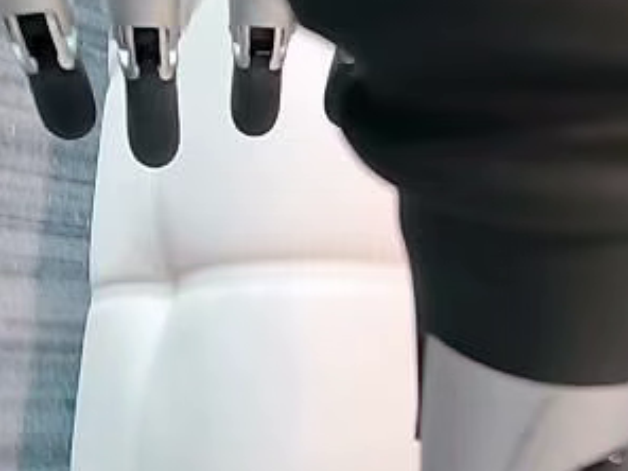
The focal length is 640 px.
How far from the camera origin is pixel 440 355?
0.070 m

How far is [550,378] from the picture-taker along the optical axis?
65 millimetres

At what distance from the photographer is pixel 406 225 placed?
0.069 m

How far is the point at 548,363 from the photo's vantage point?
0.064 m

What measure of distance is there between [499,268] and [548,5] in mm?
22

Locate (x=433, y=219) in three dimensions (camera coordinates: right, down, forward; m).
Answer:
(0.011, -0.001, 0.064)

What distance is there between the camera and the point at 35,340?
1.867ft

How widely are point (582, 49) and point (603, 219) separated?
0.046ft

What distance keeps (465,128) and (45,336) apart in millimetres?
591

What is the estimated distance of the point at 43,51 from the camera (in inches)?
5.68

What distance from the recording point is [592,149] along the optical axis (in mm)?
56

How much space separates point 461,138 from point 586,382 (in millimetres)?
27

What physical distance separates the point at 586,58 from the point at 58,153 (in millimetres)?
631

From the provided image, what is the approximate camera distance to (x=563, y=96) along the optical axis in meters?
0.055

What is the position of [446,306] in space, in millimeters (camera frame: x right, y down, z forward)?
(13, 7, 67)

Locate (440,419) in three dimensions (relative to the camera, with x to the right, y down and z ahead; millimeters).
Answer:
(14, 21, 73)

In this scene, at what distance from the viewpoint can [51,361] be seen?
0.575 m

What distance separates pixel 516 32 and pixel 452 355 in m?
0.032
